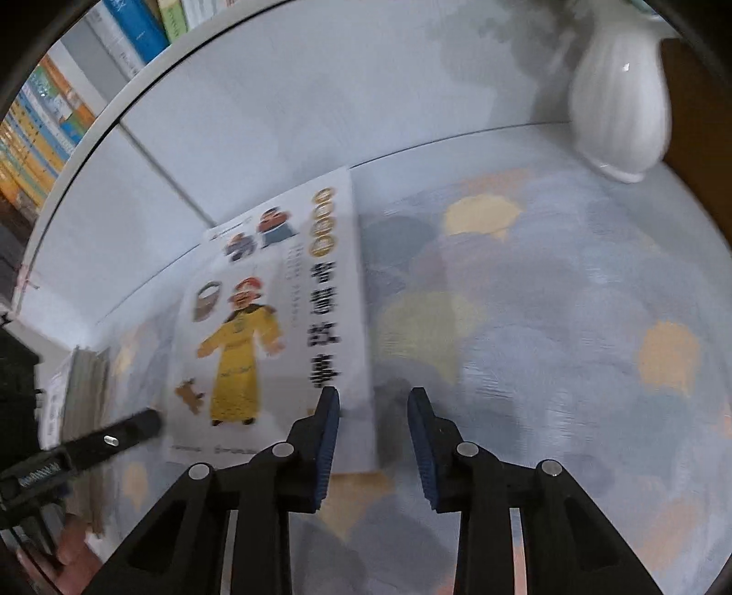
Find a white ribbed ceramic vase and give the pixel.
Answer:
[618, 101]

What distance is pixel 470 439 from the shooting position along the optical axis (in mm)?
105

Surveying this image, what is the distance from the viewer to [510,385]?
0.11 m

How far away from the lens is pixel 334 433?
0.342 ft

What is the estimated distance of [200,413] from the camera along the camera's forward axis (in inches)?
5.98

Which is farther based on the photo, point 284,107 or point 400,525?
point 284,107

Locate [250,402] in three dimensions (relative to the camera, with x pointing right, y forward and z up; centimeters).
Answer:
(-6.6, 14.4, -4.5)

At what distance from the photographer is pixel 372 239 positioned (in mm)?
173

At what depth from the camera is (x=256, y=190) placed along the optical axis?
23.0cm

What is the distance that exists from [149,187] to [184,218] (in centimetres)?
5.3

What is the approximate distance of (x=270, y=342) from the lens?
0.16m

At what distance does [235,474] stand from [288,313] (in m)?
0.11

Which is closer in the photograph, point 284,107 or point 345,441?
point 345,441

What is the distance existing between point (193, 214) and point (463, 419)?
0.29 meters

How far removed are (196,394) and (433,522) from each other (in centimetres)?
16.0

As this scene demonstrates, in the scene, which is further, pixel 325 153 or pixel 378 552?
pixel 325 153

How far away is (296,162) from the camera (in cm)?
21.7

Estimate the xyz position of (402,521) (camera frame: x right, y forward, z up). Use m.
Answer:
(0.014, 0.096, -0.084)
